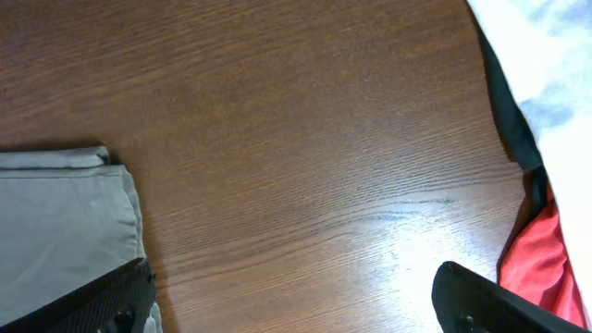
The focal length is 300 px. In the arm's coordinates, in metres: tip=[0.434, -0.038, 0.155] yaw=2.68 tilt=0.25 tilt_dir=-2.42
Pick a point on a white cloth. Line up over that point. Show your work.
White cloth: at (537, 30)
Spot straight below the gripper: (275, 167)
Error right in the image ≈ 0.196 m
Error up in the image ≈ 0.109 m
Image right, in the arm's axes = (cos(yaw), sin(yaw)) = (cos(2.68), sin(2.68)) = (-0.895, 0.445)
Image up, in the arm's axes = (-sin(yaw), cos(yaw)) = (-0.445, -0.895)
Move = error right * image right + error up * image up = 0.196 * (-0.895, 0.445) + 0.109 * (-0.445, -0.895) = (-0.224, -0.010) m
Target = tip + move = (0.434, -0.038) + (-0.224, -0.010) = (0.210, -0.048) m
Distance to move = sqrt((-0.224)^2 + (-0.010)^2) = 0.224 m
Already lined up (within 0.02 m)? 0.224 >= 0.02, so no
